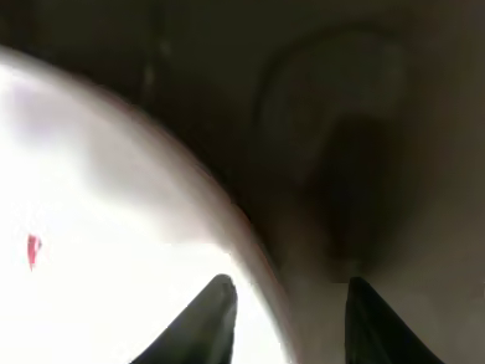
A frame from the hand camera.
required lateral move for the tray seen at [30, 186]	left
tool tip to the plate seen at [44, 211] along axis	2.3 centimeters
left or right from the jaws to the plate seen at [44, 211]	left
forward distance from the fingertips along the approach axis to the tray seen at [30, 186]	2.4 centimeters
